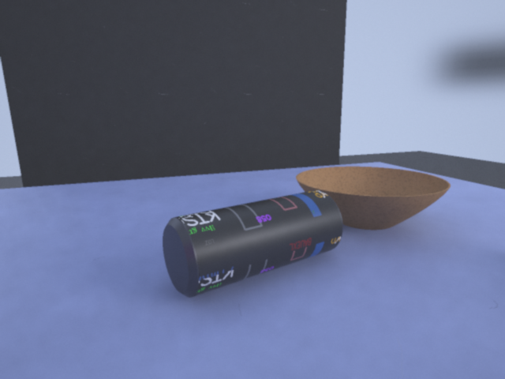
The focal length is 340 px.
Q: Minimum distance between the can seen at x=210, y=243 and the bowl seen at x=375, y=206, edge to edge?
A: 18mm.
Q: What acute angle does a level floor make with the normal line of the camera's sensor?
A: 14 deg.
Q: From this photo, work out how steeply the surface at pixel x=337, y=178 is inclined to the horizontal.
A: 49 deg.
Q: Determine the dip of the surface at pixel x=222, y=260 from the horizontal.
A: 84 deg.
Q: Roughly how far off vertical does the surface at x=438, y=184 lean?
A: 32 deg.
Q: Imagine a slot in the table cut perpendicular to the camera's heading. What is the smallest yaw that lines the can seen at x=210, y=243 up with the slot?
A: 34 deg.
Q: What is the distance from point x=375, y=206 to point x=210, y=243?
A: 162mm.
